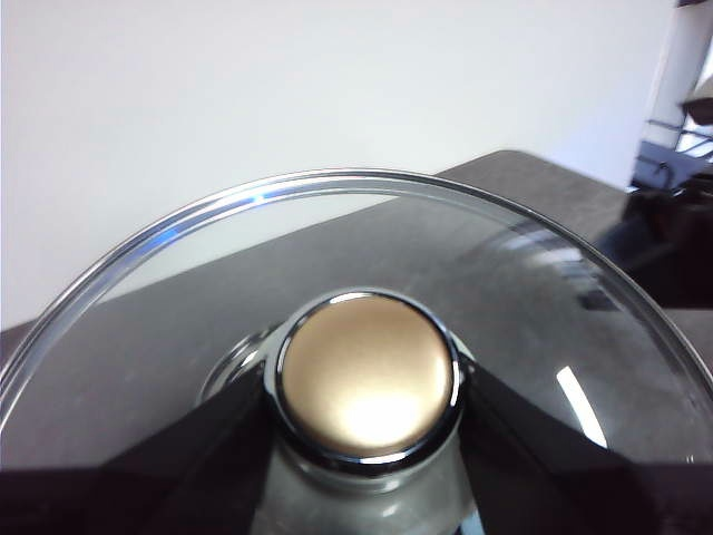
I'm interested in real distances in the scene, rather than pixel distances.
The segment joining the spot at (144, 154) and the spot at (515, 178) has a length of 735 mm.
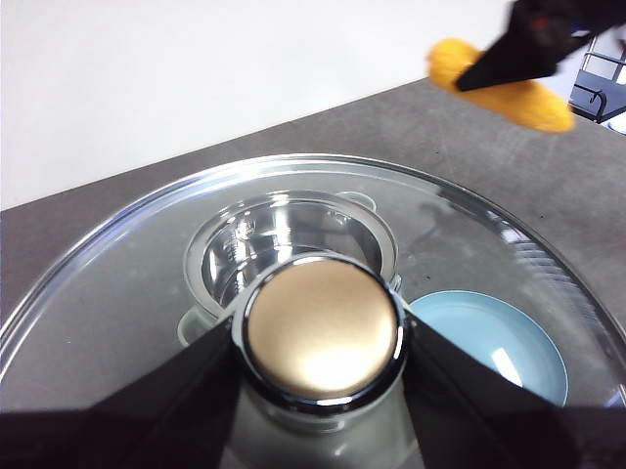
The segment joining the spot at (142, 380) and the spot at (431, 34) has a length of 1173 mm.
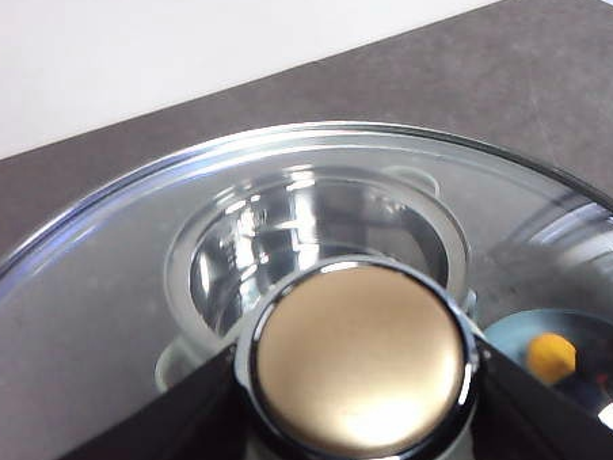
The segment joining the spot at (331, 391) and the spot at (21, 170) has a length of 805 mm.
